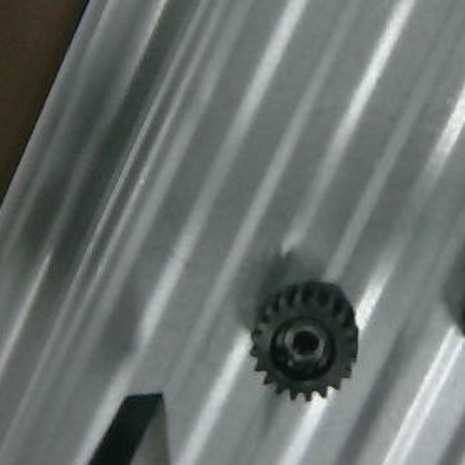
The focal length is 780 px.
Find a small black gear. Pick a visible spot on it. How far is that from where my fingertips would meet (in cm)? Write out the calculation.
Where the fingertips would meet: at (398, 407), depth ≈ 16.0 cm
Small black gear: at (306, 335), depth ≈ 15.7 cm
Forward = object depth − fingertip depth = 15.7 − 16.0 = -0.3 cm
Right of the fingertips ≈ -1.9 cm
Down from the fingertips ≈ -1.6 cm
Total distance = √(forward² + right² + down²) = √((-0.3)² + (-1.9)² + (-1.6)²) = 2.5 cm
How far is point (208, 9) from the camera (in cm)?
16.0
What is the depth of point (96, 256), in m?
0.165
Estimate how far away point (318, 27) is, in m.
0.160
